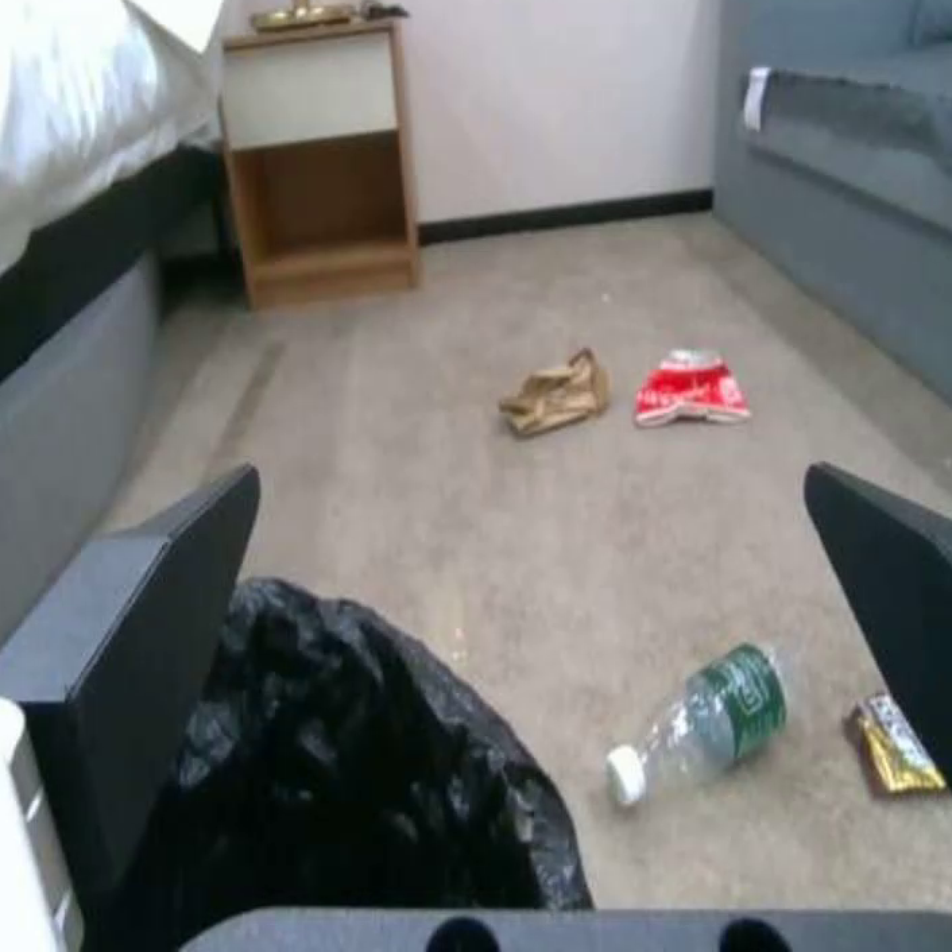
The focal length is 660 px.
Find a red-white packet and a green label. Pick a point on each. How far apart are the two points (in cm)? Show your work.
Red-white packet: at (693, 387), depth ≈ 99.8 cm
Green label: at (751, 701), depth ≈ 52.2 cm
Gap across the image ≈ 25.8 cm
Depth gap = 99.8 - 52.2 = 47.6 cm
Distance = √(gap across the image² + depth gap²) = √(25.8² + 47.6²) = 54.1 cm
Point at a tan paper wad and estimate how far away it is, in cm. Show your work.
Pixel: (553, 395)
Edges: (506, 422), (606, 374)
Span in the image = √((606 - 506)² + (422 - 374)²) = 111 px
Actual span ≈ 16.9 cm
Distance = focal length × actual span / span in the image = 660 × 16.9 / 111 = 100.5 cm
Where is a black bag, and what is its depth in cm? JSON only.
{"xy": [363, 776], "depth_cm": 27.1}
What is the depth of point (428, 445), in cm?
100.4
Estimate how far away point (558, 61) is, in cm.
170.7
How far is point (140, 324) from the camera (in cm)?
118.1
